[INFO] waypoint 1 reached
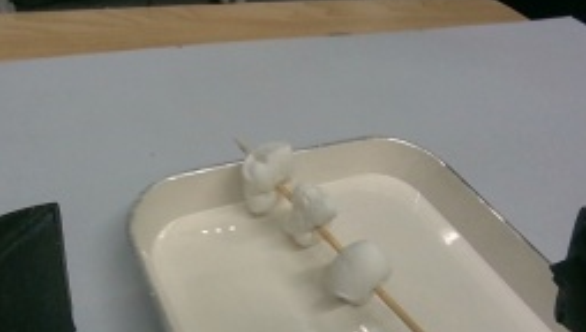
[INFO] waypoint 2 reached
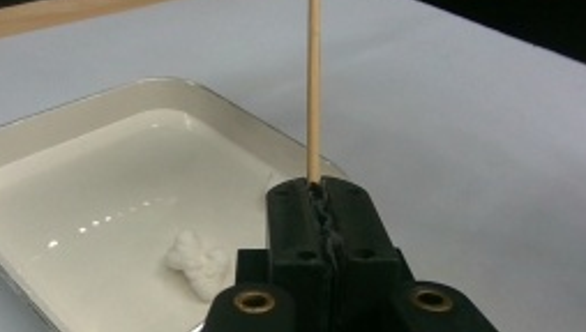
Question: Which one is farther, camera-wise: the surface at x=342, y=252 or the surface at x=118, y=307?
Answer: the surface at x=118, y=307

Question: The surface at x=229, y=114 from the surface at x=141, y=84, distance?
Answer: 5.5 centimeters

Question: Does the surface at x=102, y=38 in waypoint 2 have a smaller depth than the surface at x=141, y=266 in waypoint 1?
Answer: no

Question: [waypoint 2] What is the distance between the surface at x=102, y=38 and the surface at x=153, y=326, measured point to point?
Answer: 25.7 centimeters

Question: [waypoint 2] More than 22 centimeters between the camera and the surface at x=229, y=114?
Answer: yes

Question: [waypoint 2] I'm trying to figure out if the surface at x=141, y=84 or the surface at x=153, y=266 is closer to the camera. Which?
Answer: the surface at x=153, y=266

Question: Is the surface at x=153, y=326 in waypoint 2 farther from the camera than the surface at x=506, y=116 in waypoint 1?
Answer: no

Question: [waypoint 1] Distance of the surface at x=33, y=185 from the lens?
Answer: 20.2 centimeters

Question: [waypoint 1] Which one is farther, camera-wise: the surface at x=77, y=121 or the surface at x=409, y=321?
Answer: the surface at x=77, y=121

